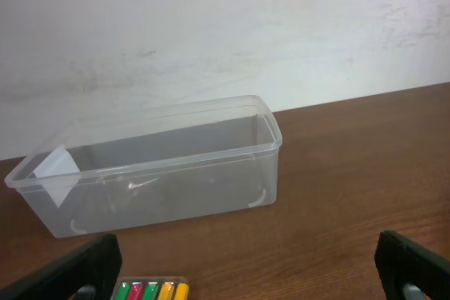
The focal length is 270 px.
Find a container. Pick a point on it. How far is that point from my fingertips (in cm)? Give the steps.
Where the fingertips would meet: pixel (247, 246), depth ≈ 9.5 cm
Container: pixel (172, 162), depth ≈ 29.9 cm
Forward = object depth − fingertip depth = 29.9 − 9.5 = 20.4 cm
Right of the fingertips ≈ -8.5 cm
Down from the fingertips ≈ -2.0 cm
Straight-line distance = √(forward² + right² + down²) = √(20.4² + (-8.5)² + (-2.0)²) = 22.2 cm
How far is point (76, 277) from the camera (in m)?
0.072
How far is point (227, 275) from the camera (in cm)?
28.2
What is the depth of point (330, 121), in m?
0.587
